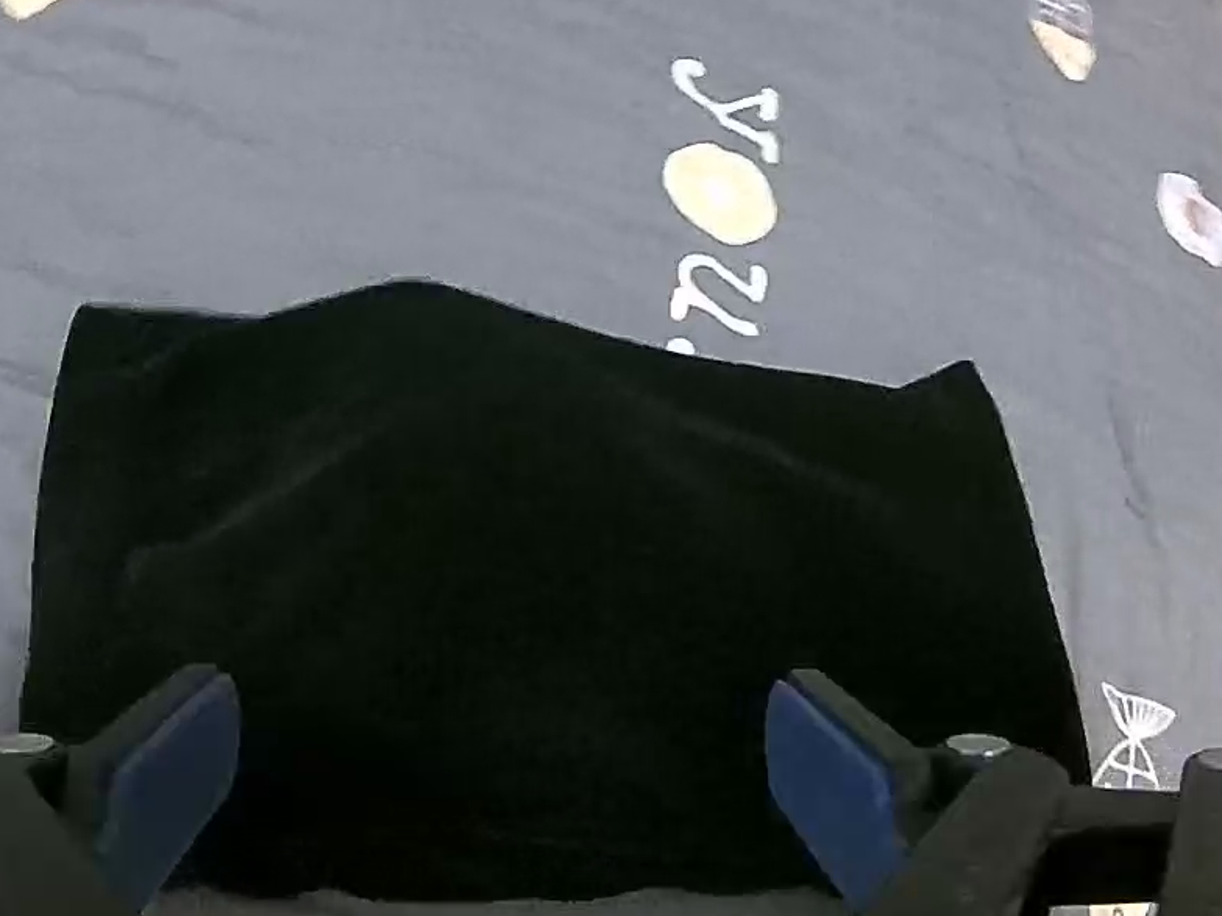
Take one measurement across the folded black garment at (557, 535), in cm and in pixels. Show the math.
True size ≈ 22.7 cm
Opposite edges: (549, 900), (563, 323)
Size in the image = sqrt((563 - 549)^2 + (900 - 323)^2) = 577 px
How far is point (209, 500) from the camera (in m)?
0.404
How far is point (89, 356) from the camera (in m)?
0.455
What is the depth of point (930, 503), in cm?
49.9
